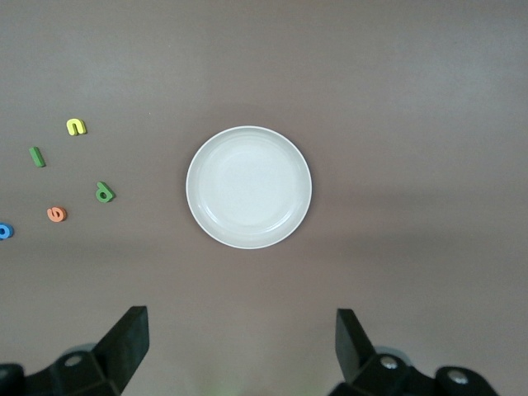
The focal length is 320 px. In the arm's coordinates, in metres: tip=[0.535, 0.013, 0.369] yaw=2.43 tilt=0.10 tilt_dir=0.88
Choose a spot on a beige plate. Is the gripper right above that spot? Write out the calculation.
Beige plate: at (249, 187)
Where the gripper would land: (256, 188)
Error right in the picture ≈ -0.011 m
Error up in the picture ≈ 0.001 m
Picture right, in the arm's axes = (cos(yaw), sin(yaw)) = (cos(2.43), sin(2.43)) = (-0.757, 0.653)
Picture up, in the arm's axes = (-sin(yaw), cos(yaw)) = (-0.653, -0.757)
Move = error right × picture right + error up × picture up = -0.011 × (-0.757, 0.653) + 0.001 × (-0.653, -0.757) = (0.008, -0.008) m
New position = tip + move = (0.535, 0.013) + (0.008, -0.008) = (0.543, 0.005) m
Length of the move = √(0.008² + (-0.008)²) = 0.011 m
Lined up (within 0.02 m)? 0.011 < 0.02, so yes
